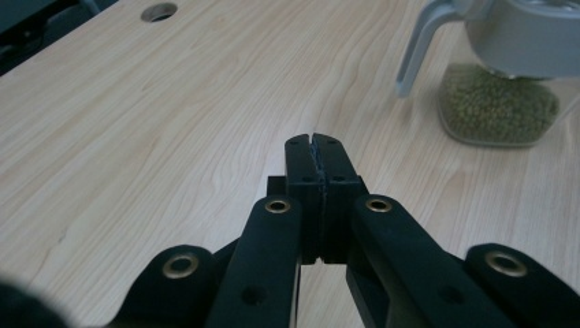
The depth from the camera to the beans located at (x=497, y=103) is 19.6 cm.
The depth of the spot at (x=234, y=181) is 22.6 cm.
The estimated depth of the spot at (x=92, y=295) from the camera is 18.6 cm.
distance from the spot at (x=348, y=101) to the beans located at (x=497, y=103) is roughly 11.1 cm
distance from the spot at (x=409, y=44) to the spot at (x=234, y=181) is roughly 16.1 cm
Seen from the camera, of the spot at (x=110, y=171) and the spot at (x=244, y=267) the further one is the spot at (x=110, y=171).
